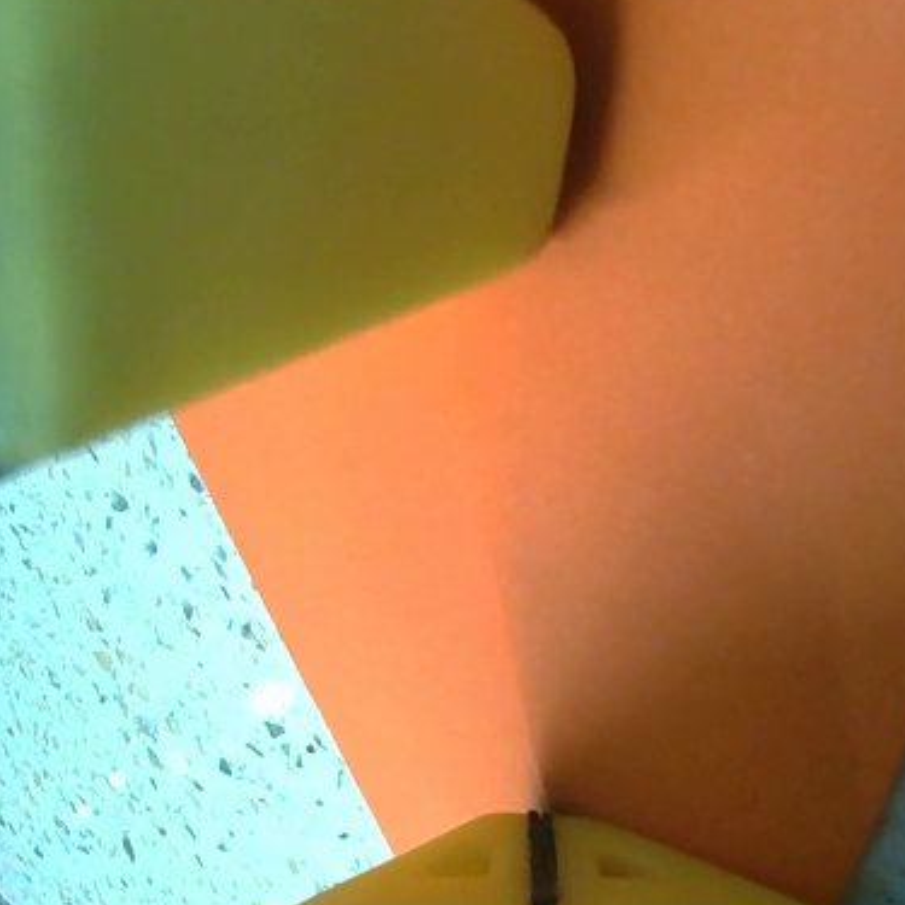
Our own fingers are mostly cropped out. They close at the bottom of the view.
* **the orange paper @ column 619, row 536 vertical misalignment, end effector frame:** Up by 4 centimeters
